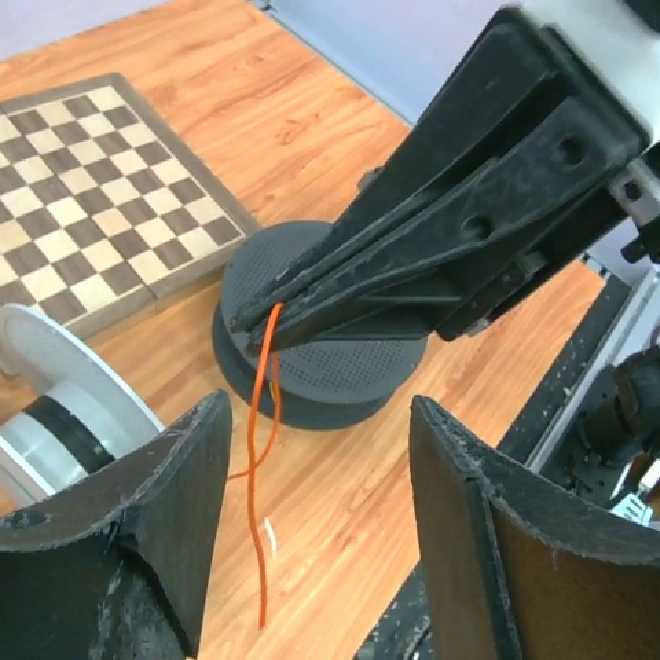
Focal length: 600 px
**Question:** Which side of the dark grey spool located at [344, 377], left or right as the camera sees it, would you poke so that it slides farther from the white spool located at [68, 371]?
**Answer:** left

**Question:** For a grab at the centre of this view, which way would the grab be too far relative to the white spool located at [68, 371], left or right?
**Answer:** right

